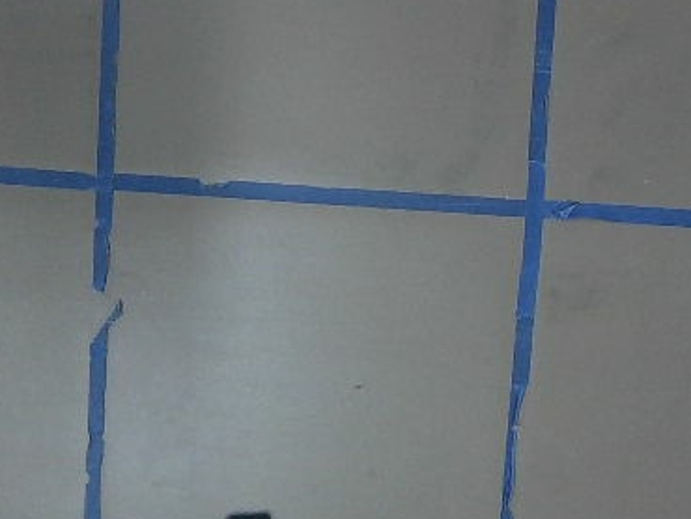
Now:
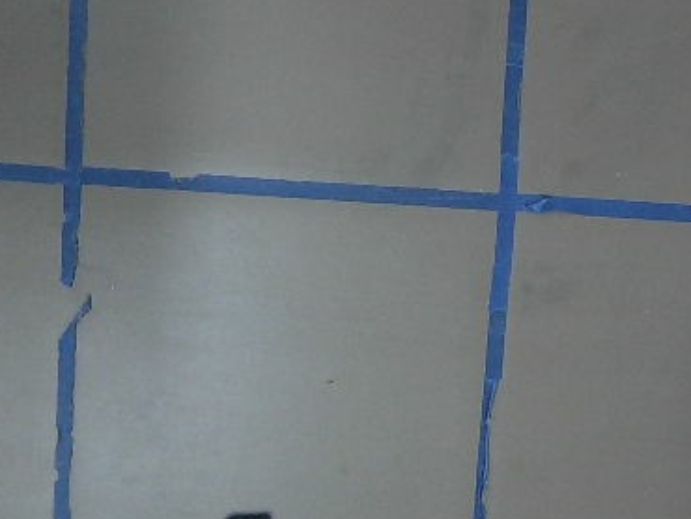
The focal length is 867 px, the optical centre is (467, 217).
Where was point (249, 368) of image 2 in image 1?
[277, 373]
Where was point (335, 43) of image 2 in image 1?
[363, 50]
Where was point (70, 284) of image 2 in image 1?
[101, 289]
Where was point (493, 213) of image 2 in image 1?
[521, 219]
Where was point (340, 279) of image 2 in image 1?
[368, 284]
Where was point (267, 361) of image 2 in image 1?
[296, 366]
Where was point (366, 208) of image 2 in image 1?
[394, 214]
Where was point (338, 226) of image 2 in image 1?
[366, 232]
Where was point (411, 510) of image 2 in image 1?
[438, 516]
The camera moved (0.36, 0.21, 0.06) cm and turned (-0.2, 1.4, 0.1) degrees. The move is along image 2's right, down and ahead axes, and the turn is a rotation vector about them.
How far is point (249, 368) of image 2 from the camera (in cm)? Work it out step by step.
Same point in image 1: (277, 373)
Lens distortion: small
Without the rotation = (277, 373) rotated by (0.2, -1.4, -0.1) degrees = (255, 371)
Disparity in x = 255 - 249 = 6 px, too small to triangulate
Depth: about 49.8 cm
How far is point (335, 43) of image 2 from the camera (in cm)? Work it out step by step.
Same point in image 1: (363, 50)
Lens distortion: small
Without the rotation = (363, 50) rotated by (0.2, -1.4, -0.1) degrees = (341, 47)
Disparity in x = 341 - 335 = 6 px, too small to triangulate
Depth: about 48.3 cm
